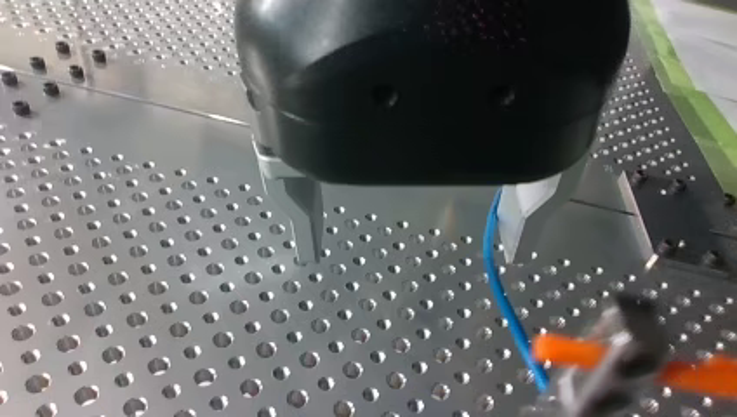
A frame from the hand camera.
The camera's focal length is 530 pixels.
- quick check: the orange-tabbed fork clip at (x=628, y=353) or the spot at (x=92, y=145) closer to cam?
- The orange-tabbed fork clip at (x=628, y=353), it seems.
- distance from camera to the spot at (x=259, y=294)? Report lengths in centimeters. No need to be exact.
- That's 26cm.
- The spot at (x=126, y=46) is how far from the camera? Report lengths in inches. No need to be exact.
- The depth is 17in.
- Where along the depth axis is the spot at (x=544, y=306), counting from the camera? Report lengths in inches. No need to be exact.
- 11in.
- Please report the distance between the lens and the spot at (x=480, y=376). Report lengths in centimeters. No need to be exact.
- Its depth is about 25cm.
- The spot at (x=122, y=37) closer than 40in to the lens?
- yes
